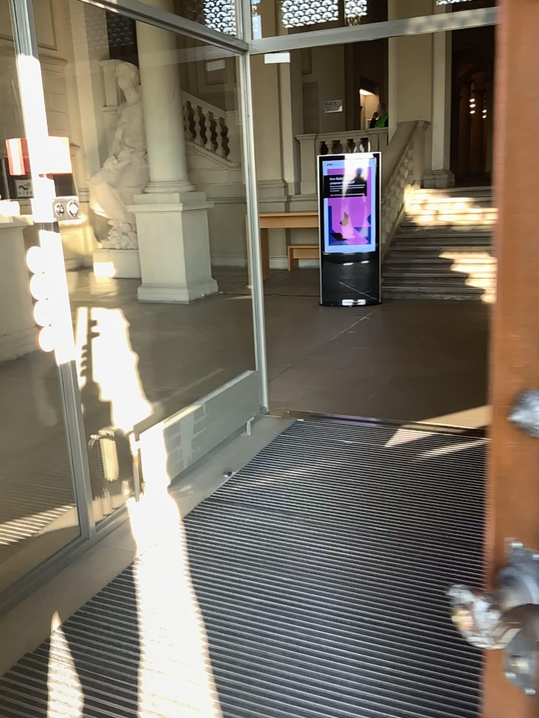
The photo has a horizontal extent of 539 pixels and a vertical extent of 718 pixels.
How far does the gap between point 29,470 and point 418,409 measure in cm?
246

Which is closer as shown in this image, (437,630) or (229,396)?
(437,630)

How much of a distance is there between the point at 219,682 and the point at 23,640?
0.74 meters

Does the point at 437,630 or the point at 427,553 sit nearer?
the point at 437,630

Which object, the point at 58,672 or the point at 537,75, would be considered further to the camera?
the point at 58,672

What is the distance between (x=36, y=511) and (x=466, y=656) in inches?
84.5

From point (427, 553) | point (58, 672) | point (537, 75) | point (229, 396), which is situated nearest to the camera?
point (537, 75)

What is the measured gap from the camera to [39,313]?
2800mm

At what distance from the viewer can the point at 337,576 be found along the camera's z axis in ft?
8.90

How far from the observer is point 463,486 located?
3453mm

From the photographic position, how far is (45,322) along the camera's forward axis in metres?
2.79

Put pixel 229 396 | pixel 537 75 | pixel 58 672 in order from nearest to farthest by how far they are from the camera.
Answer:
pixel 537 75
pixel 58 672
pixel 229 396

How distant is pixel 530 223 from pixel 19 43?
2339mm

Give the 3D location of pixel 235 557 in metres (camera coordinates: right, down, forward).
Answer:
(-0.14, 0.83, 2.89)

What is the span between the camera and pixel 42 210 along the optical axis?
2.70 m

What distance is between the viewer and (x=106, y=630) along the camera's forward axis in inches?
95.1

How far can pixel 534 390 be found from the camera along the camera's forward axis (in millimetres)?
855

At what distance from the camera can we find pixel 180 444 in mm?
3626

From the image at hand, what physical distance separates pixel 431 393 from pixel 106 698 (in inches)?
129

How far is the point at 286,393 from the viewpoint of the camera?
16.3 feet

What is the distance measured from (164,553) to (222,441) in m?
1.23

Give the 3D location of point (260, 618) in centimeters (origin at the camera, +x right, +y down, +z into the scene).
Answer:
(-3, 93, 247)

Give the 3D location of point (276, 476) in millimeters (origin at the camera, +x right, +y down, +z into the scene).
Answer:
(40, 630, 3664)
